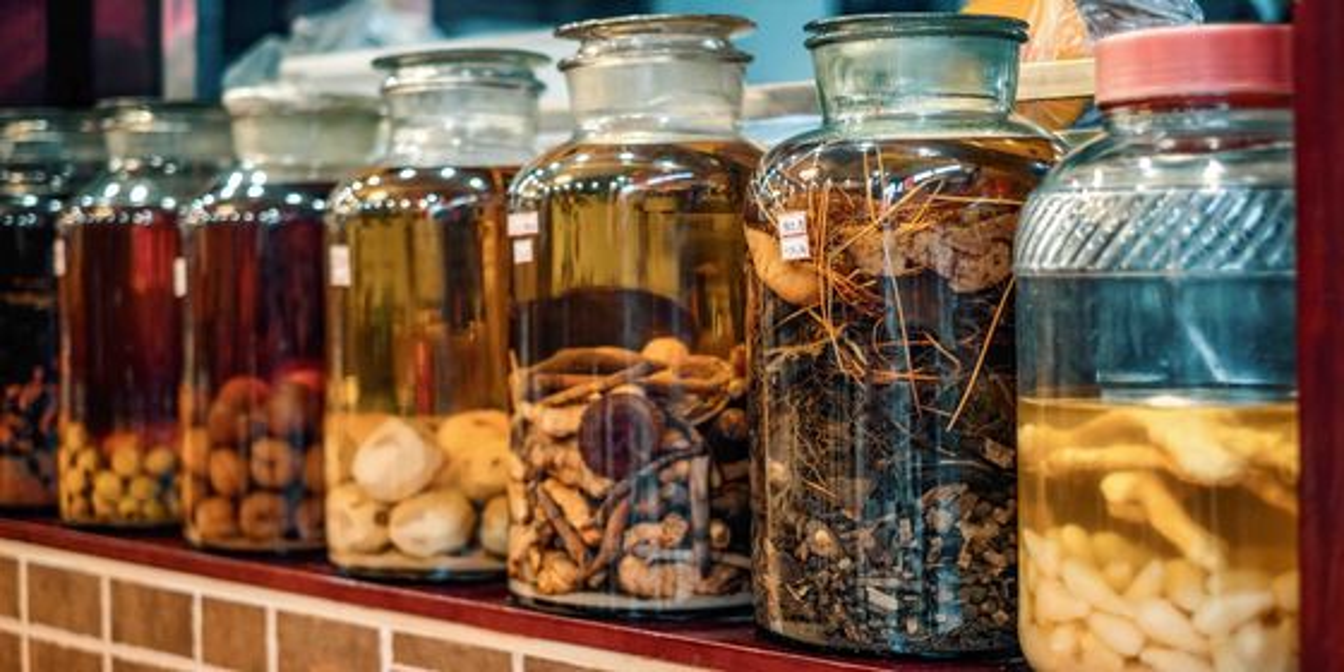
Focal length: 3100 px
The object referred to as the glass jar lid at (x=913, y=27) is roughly 0.14m long.
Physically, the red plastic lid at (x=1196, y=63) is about 0.11m in length.
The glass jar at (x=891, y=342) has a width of 0.16m.
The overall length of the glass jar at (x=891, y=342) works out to 0.40m.
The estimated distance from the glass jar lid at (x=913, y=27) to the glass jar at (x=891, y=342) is 0.20m.
